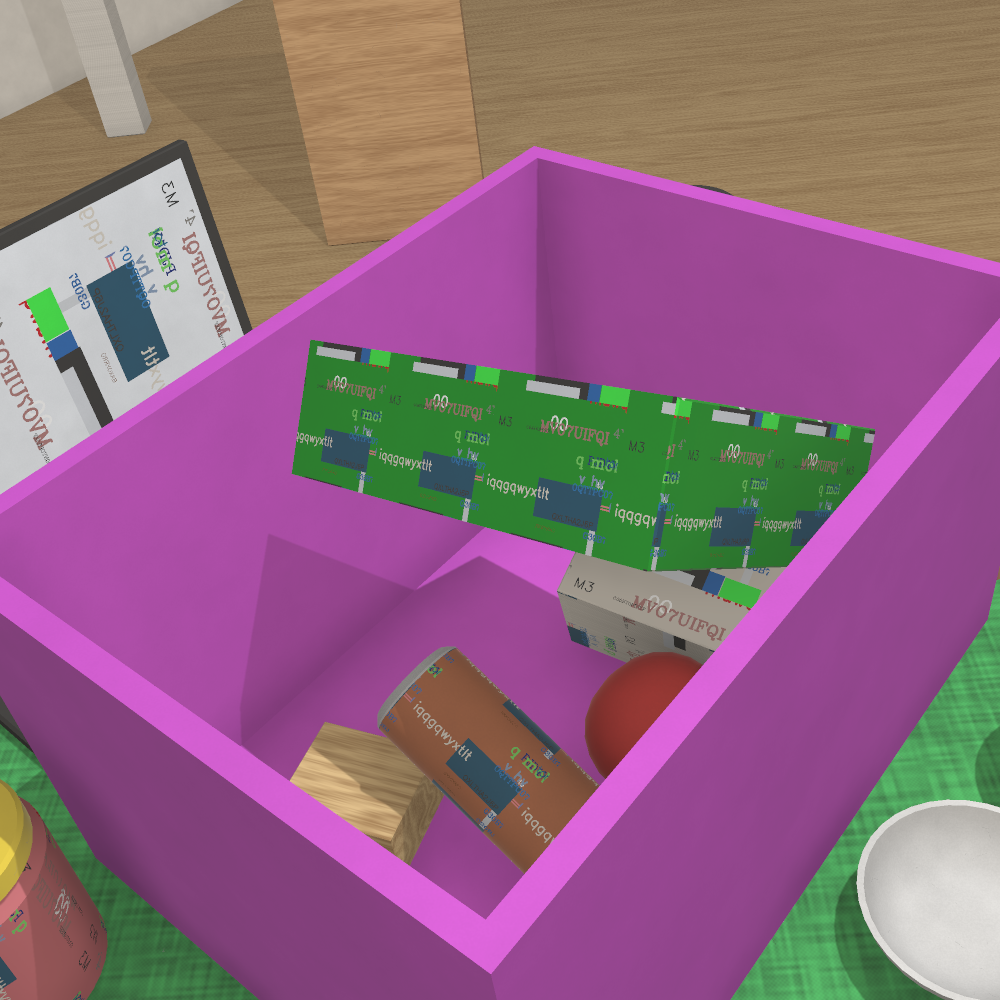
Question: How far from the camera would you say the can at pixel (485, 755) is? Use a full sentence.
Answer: From where the picture was taken, the can at pixel (485, 755) is about 54.3 cm away.

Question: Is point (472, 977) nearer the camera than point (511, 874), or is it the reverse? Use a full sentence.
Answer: In this photo, of point (472, 977) and point (511, 874), the one closer to the camera is point (472, 977).

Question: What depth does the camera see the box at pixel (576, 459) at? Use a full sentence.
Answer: By my estimate, the box at pixel (576, 459) is 44.3 cm from the camera.

